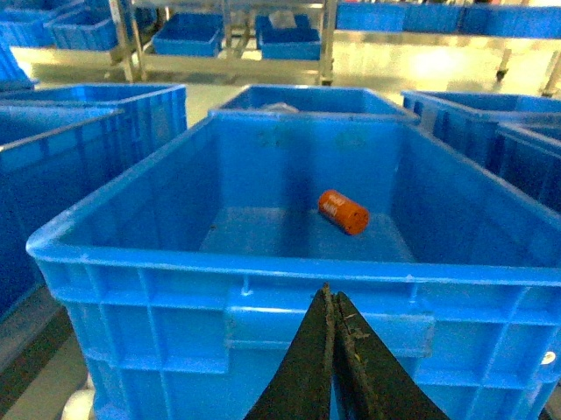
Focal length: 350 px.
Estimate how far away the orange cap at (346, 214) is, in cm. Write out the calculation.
Physical size ≈ 8.7 cm
Endpoints: (319, 198), (366, 226)
Size in pixels = √((366 − 319)² + (226 − 198)²) = 55 px
Distance = focal length × physical size ÷ size in pixels = 350 × 8.7 ÷ 55 = 55.4 cm
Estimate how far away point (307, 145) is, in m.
0.560
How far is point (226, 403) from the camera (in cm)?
22.8
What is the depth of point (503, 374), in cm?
20.8
